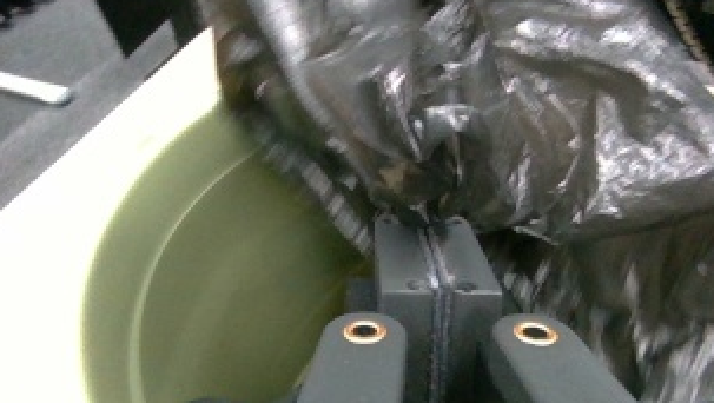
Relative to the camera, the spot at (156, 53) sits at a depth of 73.3 inches.
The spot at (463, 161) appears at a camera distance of 4.0 inches.
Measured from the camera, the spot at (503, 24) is 4.6 inches away.
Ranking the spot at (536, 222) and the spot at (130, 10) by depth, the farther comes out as the spot at (130, 10).
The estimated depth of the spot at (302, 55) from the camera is 4.2 inches.
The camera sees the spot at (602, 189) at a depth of 5.0 inches.
